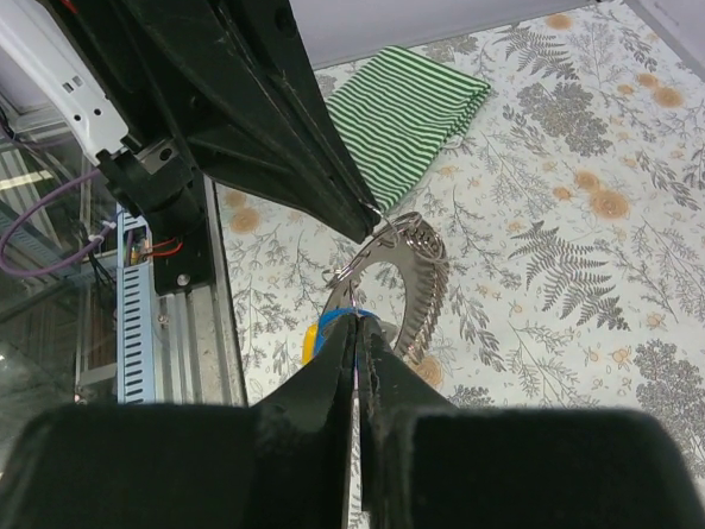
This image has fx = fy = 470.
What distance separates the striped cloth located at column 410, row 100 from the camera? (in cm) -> 65.6
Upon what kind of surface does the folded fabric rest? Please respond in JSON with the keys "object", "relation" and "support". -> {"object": "folded fabric", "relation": "on", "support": "table surface with a botanical print"}
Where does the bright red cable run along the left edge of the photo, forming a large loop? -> The cable forming a large loop at the left edge is purple, not red.
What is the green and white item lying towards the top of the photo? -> A folded striped cloth.
